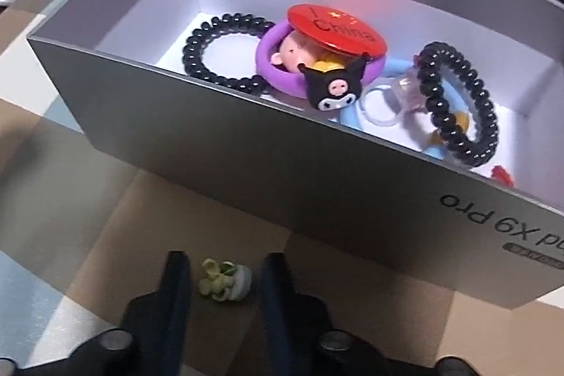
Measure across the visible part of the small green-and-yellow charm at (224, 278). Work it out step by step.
Actual span ≈ 1.4 cm
Endpoints: (221, 303), (227, 261)
Apparent span = √((227 − 221)² + (303 − 261)²) = 42 px
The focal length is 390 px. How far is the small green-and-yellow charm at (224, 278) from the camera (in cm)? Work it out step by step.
Depth = focal length × actual span ÷ apparent span = 390 × 1.4 ÷ 42 = 13.0 cm
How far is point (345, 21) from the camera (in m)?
0.147
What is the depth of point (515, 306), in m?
0.102
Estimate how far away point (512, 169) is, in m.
0.133
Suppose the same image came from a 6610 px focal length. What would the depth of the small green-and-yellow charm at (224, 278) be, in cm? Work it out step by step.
Depth = focal length × actual span ÷ apparent span = 6610 × 1.4 ÷ 42 = 220.3 cm
